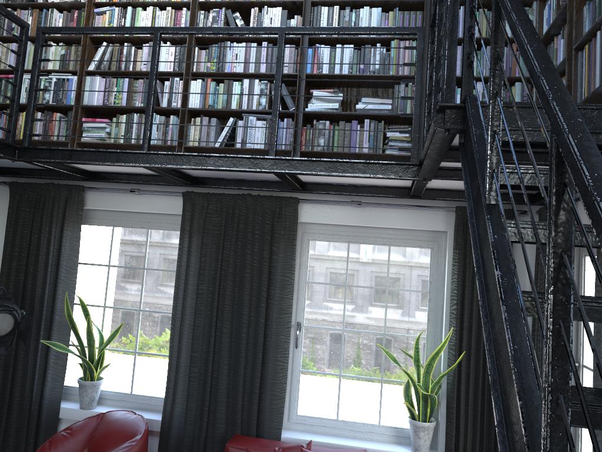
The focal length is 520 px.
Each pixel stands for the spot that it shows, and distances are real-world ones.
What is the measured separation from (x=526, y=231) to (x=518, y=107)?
2.18ft

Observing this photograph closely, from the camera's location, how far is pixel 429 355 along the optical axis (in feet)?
12.8

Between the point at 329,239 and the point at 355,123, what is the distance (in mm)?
942

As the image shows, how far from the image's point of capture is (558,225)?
785 mm

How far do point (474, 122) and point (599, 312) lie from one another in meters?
0.74

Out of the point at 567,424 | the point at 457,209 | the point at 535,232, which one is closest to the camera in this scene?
the point at 567,424

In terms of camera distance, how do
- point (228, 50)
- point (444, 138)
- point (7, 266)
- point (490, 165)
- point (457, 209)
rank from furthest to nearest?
point (7, 266) > point (228, 50) > point (457, 209) > point (444, 138) > point (490, 165)

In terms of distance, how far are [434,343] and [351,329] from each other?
62 centimetres

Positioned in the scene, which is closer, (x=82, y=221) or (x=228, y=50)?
(x=228, y=50)

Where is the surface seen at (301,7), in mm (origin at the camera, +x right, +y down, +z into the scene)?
(7, -1533, 4043)

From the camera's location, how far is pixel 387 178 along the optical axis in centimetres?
306

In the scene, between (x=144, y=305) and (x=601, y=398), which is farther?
(x=144, y=305)

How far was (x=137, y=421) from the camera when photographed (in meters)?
3.69

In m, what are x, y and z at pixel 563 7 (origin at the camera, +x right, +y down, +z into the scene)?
(1.33, -1.00, 2.64)

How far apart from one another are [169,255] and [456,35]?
10.2 ft

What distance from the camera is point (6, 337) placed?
3543 millimetres

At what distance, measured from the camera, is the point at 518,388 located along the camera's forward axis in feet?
3.01

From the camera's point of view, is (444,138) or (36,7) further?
(36,7)

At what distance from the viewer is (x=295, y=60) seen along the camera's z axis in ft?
12.9

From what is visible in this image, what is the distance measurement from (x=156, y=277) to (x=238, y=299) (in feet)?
2.71

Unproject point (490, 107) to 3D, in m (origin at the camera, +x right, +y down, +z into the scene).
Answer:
(0.49, -0.25, 1.36)

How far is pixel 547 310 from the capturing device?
783 mm

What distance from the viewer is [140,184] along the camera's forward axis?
430 centimetres
